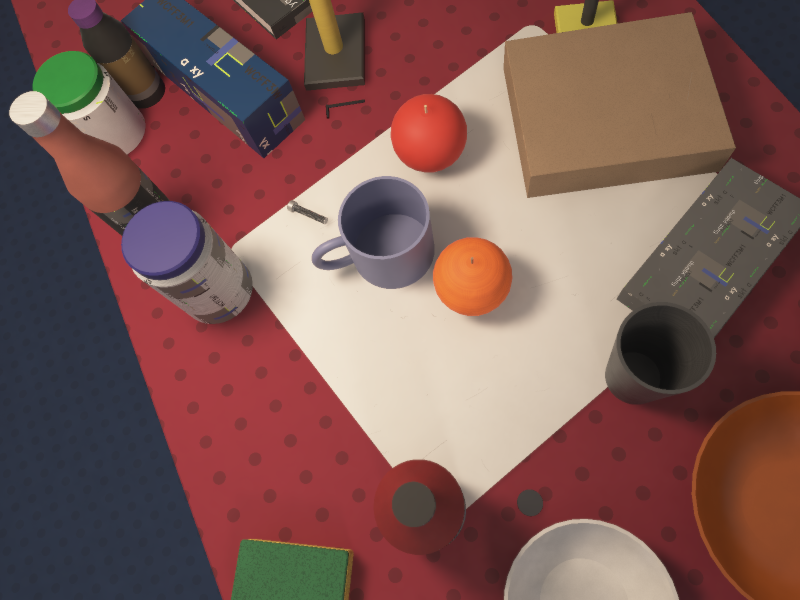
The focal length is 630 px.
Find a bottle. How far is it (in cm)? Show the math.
Pixel: (117, 53)
Endpoints: (100, 64), (131, 38)
Apparent span = √((131 - 100)² + (64 - 38)²) = 40 px
True span ≈ 4.4 cm
Depth = focal length × true span / apparent span = 630 × 4.4 / 40 = 69.3 cm
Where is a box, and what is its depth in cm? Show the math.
Pixel: (615, 106)
Endpoints: (513, 121), (716, 90)
Apparent span = √((716 - 513)² + (121 - 90)²) = 205 px
True span ≈ 20.0 cm
Depth = focal length × true span / apparent span = 630 × 20.0 / 205 = 61.5 cm
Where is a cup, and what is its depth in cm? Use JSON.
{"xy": [659, 353], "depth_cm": 57.1}
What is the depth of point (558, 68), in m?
0.66
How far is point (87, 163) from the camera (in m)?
0.54
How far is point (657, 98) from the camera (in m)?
0.63
